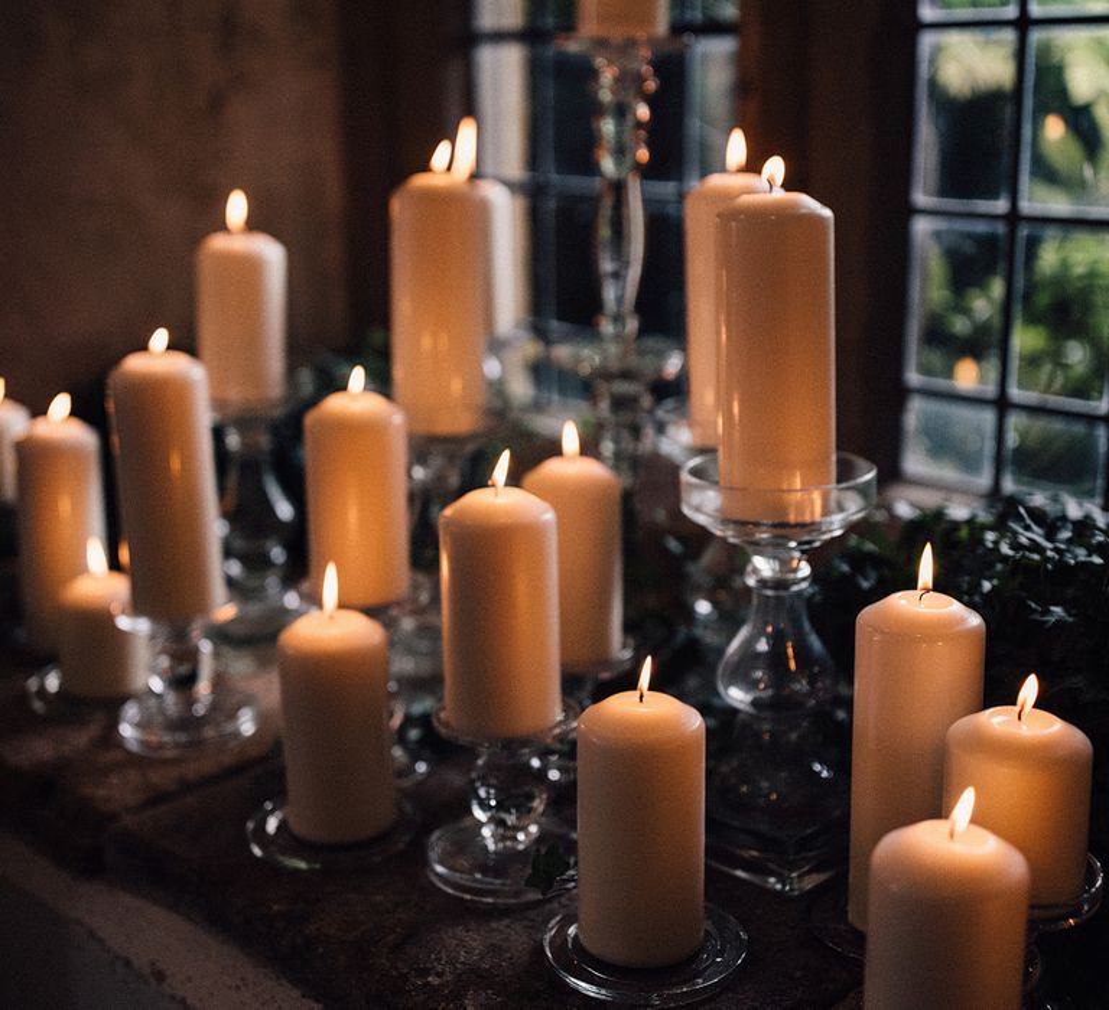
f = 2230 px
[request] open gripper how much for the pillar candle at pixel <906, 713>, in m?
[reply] Around 0.06 m.
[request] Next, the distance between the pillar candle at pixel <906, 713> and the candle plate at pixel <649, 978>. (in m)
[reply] Around 0.20 m.
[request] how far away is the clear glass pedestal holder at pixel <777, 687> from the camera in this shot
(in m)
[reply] Around 1.31 m.
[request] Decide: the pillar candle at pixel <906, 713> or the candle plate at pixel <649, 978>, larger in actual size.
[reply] The pillar candle.
